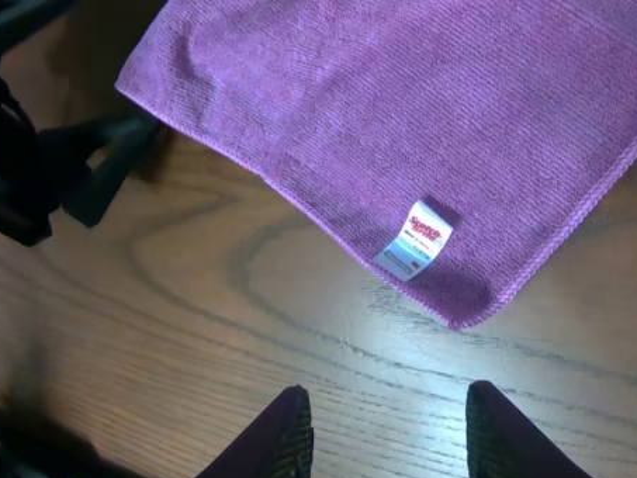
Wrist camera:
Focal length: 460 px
(1) Must the end effector translate rightward to align with the cloth @ (478, 107)? Format: JSON
Solution: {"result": true}
(2) How far is the cloth @ (478, 107) from me, looking through this camera (mm)? Format: JSON
Solution: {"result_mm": 196}
(3) Identify whether the tag @ (407, 255) is left or right of the gripper in the image. Format: JSON
Solution: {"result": "right"}
(4) The cloth @ (478, 107) relative to the end effector axis, up/down, as seen from the wrist camera (mm)? Format: JSON Count down as positive.
Solution: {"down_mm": -46}
